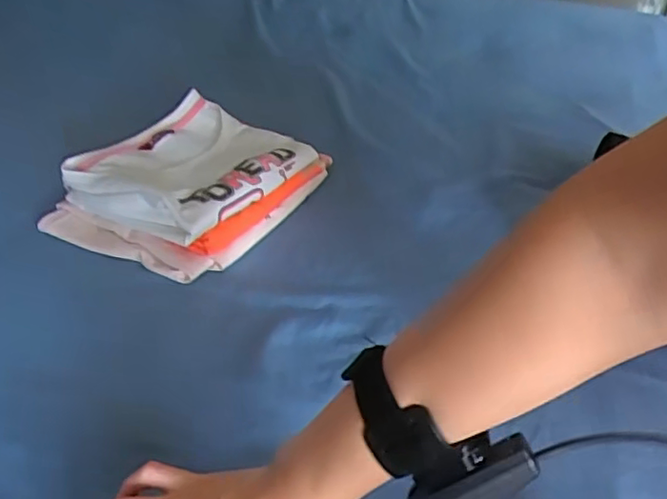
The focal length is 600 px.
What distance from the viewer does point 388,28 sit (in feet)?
4.173

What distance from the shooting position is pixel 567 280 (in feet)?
0.757

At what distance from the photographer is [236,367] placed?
1.715ft

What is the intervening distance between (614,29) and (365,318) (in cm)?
109.4

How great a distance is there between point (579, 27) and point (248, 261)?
1.048 metres

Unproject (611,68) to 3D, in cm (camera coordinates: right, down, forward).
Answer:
(55.0, -36.0, 119.6)

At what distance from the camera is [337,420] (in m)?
0.304

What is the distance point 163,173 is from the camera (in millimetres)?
670

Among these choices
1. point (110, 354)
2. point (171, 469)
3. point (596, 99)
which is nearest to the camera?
point (171, 469)

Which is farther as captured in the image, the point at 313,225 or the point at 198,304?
the point at 313,225

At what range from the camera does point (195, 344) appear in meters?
0.544

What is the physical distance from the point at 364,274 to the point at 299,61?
24.34 inches

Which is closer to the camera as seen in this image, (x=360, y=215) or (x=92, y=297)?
(x=92, y=297)

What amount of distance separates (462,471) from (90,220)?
1.696 ft

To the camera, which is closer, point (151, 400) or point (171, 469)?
point (171, 469)

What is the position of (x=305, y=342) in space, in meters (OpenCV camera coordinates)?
(-0.025, 0.084, 0.547)

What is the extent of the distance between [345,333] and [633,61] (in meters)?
1.010

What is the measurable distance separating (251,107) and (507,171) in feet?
2.049

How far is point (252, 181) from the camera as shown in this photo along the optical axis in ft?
2.118

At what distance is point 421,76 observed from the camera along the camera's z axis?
1100 millimetres

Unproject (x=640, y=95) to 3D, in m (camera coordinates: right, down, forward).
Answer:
(0.606, -0.303, 1.189)

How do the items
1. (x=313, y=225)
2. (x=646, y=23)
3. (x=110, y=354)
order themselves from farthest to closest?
1. (x=646, y=23)
2. (x=313, y=225)
3. (x=110, y=354)

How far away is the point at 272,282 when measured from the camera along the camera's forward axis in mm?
606
